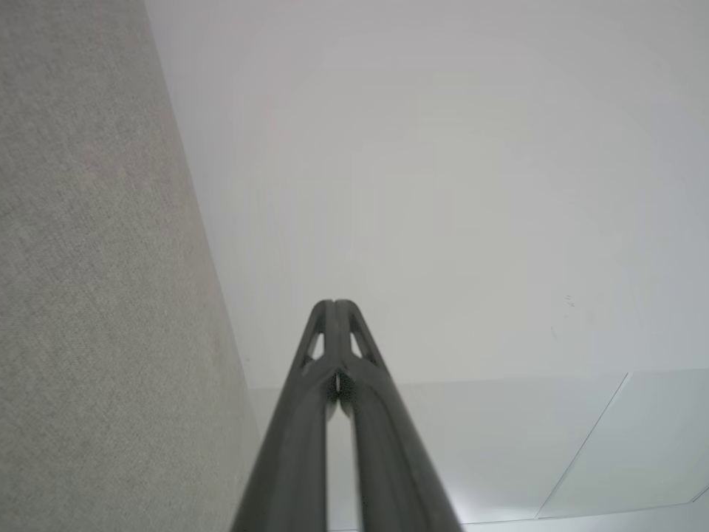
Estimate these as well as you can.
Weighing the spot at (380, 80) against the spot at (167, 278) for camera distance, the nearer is the spot at (167, 278).
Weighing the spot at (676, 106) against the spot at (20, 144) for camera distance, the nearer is the spot at (20, 144).
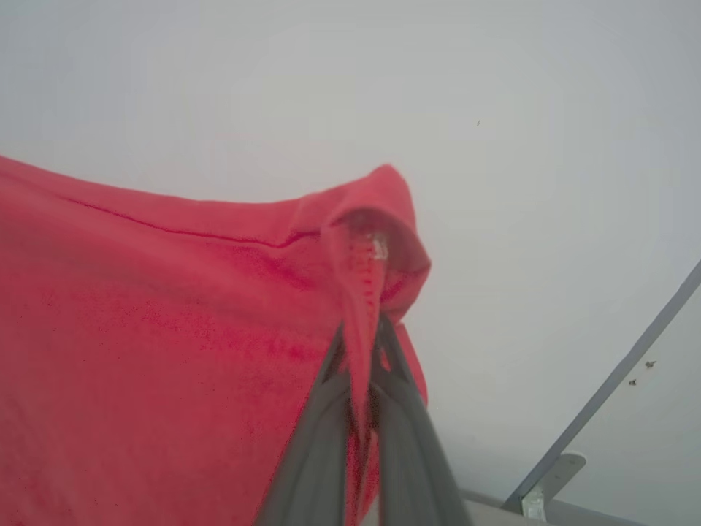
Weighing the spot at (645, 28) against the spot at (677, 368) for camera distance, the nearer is the spot at (645, 28).
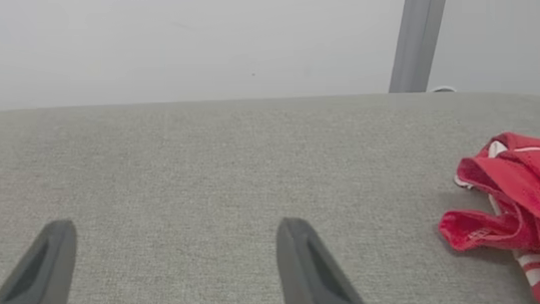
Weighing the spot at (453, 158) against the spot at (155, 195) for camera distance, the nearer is the spot at (155, 195).
